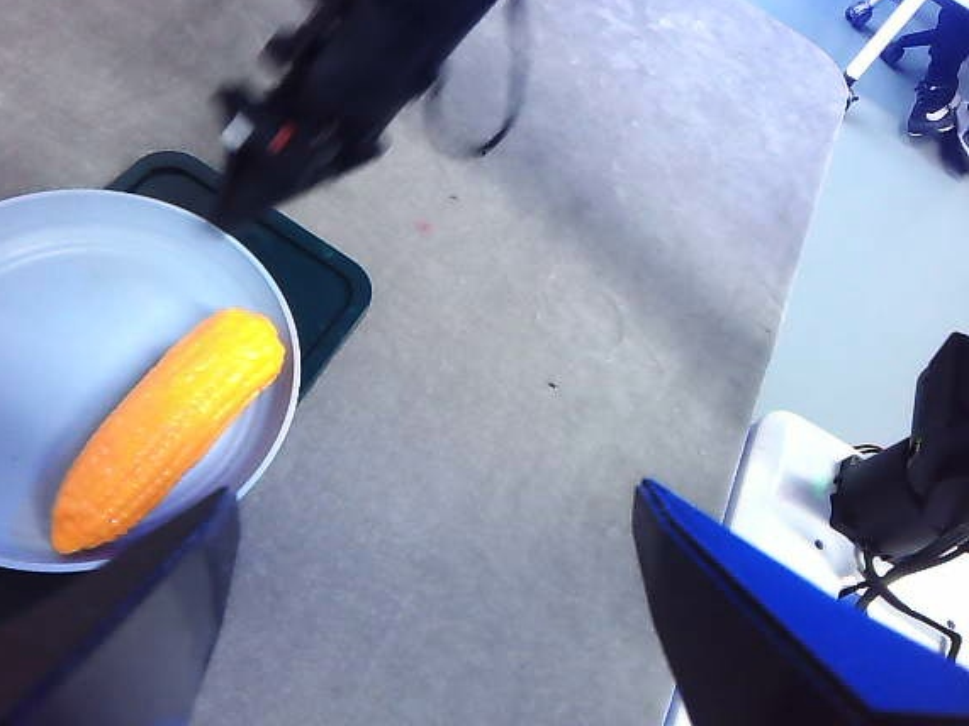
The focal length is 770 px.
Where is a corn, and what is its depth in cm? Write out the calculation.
Pixel: (173, 424)
Opposite edges: (53, 546), (265, 317)
Size in pixels = sqrt((265 - 53)^2 + (546 - 317)^2) = 312 px
Actual size: about 14.2 cm
Distance = focal length * actual size / size in pixels = 770 * 14.2 / 312 = 35.0 cm
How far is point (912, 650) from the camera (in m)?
0.075
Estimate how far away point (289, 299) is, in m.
0.461
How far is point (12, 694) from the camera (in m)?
0.070
